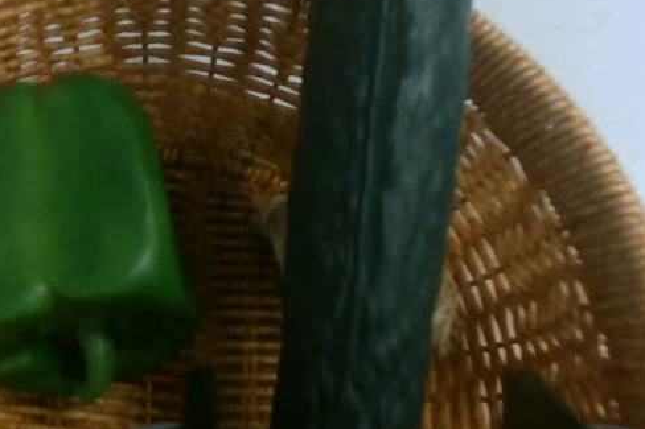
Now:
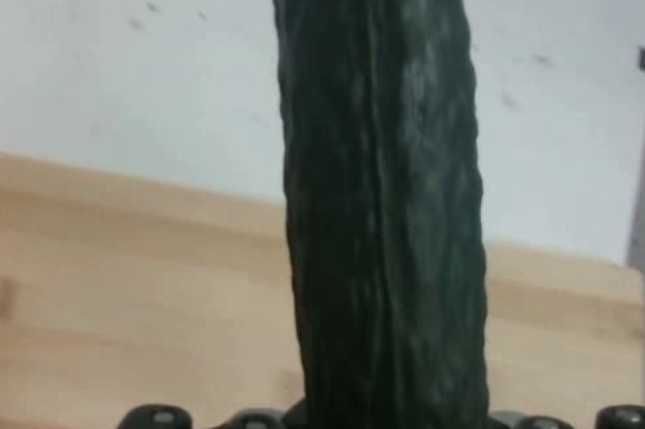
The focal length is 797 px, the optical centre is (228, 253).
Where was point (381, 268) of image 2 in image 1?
moved
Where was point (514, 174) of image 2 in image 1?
out of view
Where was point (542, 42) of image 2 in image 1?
out of view
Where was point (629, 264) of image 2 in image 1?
out of view
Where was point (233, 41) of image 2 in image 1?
out of view
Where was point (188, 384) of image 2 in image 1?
out of view
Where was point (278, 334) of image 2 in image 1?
out of view
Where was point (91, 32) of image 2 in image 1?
out of view
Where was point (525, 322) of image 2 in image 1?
out of view
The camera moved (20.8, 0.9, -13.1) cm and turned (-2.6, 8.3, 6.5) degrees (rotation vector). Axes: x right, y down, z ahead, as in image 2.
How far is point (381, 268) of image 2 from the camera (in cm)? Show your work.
Match in image 1: it moved, so can't triangulate
Estimated depth ≈ 11.9 cm
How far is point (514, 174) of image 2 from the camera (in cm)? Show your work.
Match in image 1: out of view, so can't triangulate
Estimated depth ≈ 46.3 cm
